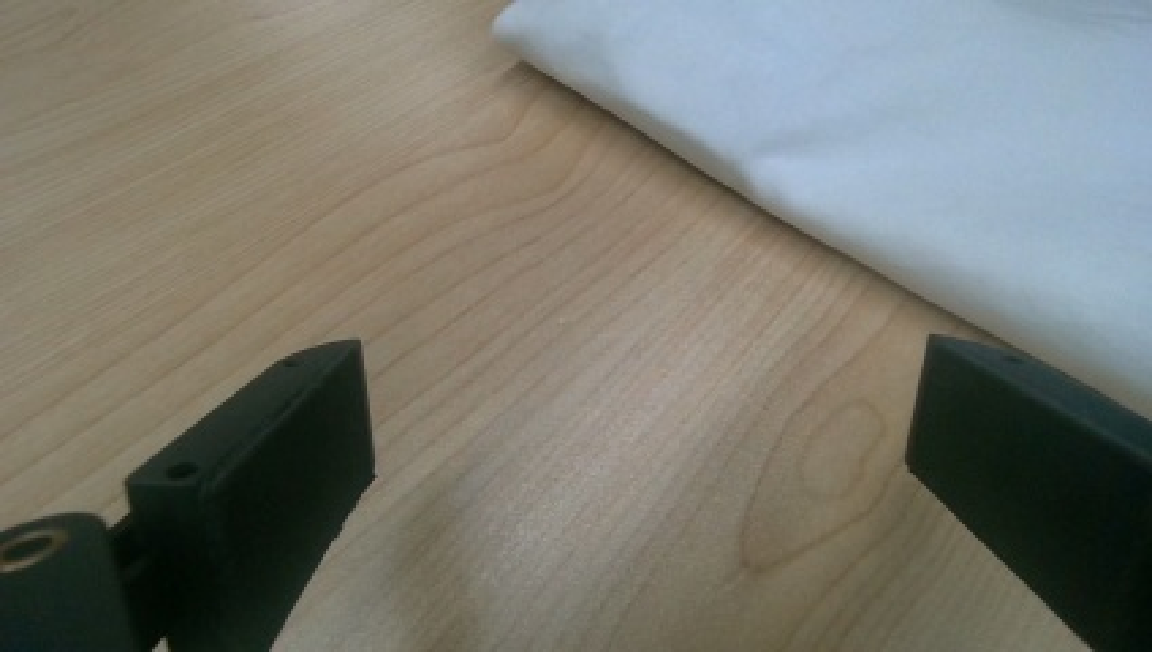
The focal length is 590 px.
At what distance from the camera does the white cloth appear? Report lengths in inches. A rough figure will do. ~5 inches
